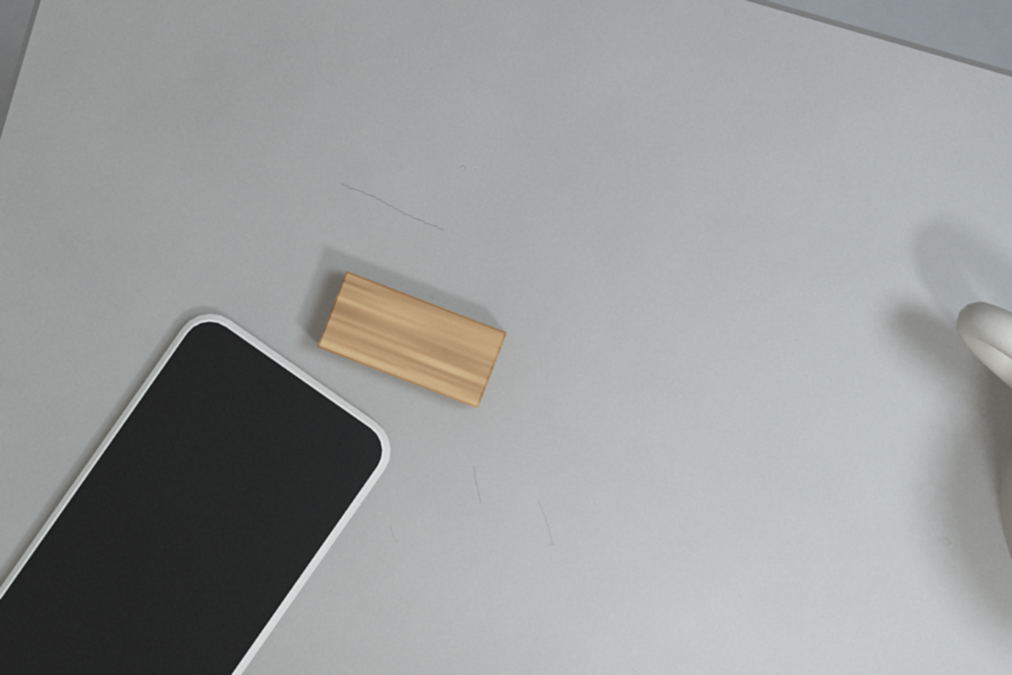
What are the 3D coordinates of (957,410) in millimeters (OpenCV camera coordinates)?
(126, 20, 727)

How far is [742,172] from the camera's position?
72.8 centimetres

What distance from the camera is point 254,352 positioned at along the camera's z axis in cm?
71.9

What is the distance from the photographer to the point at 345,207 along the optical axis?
2.390 feet

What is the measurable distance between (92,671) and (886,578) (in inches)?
8.70

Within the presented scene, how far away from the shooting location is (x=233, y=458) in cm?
71.9

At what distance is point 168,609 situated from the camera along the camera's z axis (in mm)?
718

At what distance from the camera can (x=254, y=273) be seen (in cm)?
72.8

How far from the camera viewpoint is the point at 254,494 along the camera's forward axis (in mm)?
719

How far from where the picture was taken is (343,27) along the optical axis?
729 mm

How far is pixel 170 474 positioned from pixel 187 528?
16mm

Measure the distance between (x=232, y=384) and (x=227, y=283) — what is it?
0.03m

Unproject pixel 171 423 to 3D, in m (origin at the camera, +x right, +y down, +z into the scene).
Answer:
(-0.092, 0.024, 0.719)

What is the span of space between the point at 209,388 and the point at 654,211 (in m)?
0.13

